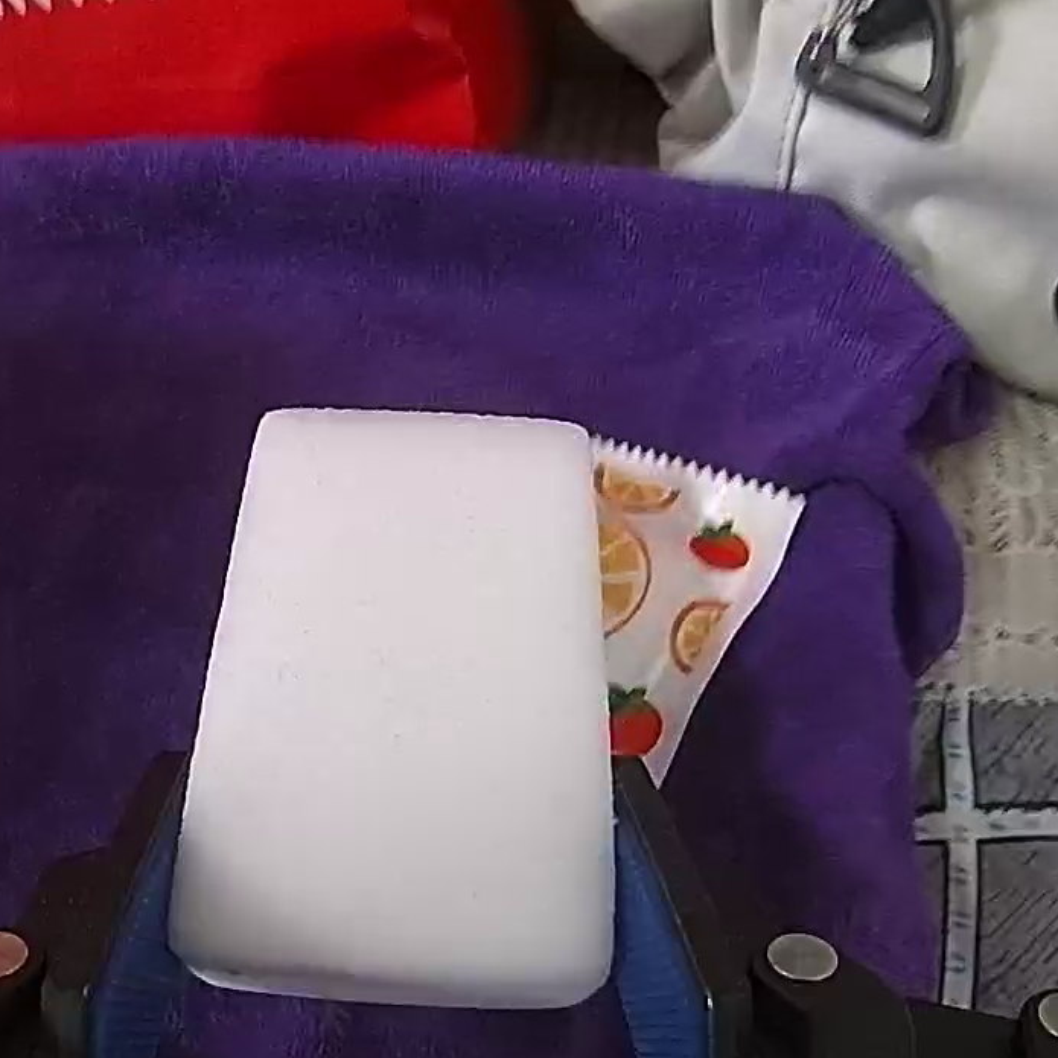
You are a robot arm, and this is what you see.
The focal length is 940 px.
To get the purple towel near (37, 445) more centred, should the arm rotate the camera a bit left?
Yes
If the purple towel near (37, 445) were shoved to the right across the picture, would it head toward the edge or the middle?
The middle
